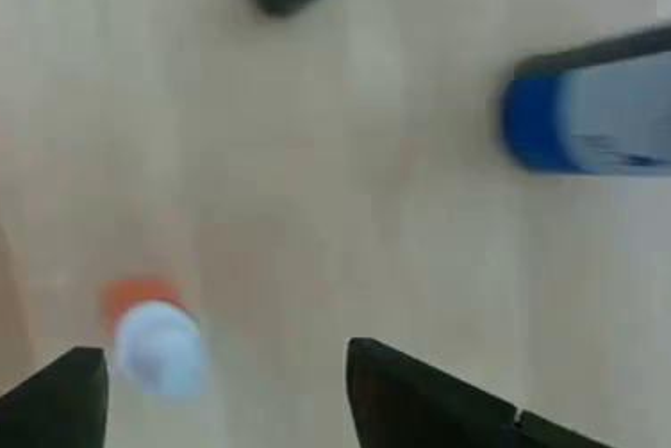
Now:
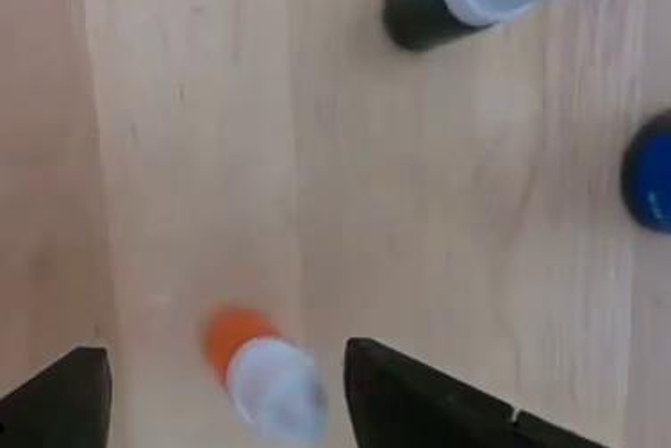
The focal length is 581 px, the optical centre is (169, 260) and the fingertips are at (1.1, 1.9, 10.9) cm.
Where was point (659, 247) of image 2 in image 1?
[539, 187]
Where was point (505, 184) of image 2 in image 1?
[384, 141]
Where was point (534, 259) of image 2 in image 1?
[423, 212]
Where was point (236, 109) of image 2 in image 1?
[110, 90]
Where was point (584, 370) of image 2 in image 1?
[481, 316]
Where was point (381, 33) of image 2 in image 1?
[245, 0]
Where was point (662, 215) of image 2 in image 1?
[538, 154]
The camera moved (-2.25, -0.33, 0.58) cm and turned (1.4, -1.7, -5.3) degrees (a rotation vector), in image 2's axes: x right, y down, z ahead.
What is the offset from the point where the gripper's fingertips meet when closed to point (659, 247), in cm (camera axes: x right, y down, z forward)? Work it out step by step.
In image 1: (539, 187)
Lens distortion: small
With the camera's turn undone = (539, 187) rotated by (-1.4, 1.7, 5.3) degrees = (568, 236)
Shift in x = 568 - 659 = -91 px
Pixels from centre = 568 - 169 = 399 px
Depth = (focal length * move right - pixels from centre * move ahead) / shift = (581 * (-2.25) - 399 * 0.58) / (-91) = (-1307.25 - 231.42) / (-91) = -1538.67 / (-91) = 16.9 cm
Right of the camera = (x - centre x) * depth / focal length = (659 - 169) * 16.9 / 581 = 14.3 cm
Down from the camera = (y - centre y) * depth / focal length = (247 - 260) * 16.9 / 581 = -0.4 cm
Offset = (right, down, depth) - fingertips = (14.3, -0.4, 16.9) - (1.1, 1.9, 10.9) = (13.2, -2.3, 6.0) cm
Would closing now pinch that exact spot? no
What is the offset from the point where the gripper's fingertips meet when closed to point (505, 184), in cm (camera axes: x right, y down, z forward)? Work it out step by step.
In image 1: (384, 141)
Lens distortion: small
With the camera's turn undone = (384, 141) rotated by (-1.4, 1.7, 5.3) degrees = (412, 176)
Shift in x = 412 - 505 = -93 px
Pixels from centre = 412 - 169 = 243 px
Depth = (focal length * move right - pixels from centre * move ahead) / shift = (581 * (-2.25) - 243 * 0.58) / (-93) = (-1307.25 - 140.94) / (-93) = -1448.19 / (-93) = 15.6 cm
Right of the camera = (x - centre x) * depth / focal length = (505 - 169) * 15.6 / 581 = 9.0 cm
Down from the camera = (y - centre y) * depth / focal length = (184 - 260) * 15.6 / 581 = -2.0 cm
Offset = (right, down, depth) - fingertips = (9.0, -2.0, 15.6) - (1.1, 1.9, 10.9) = (7.9, -3.9, 4.7) cm
Would closing now pinch that exact spot? no
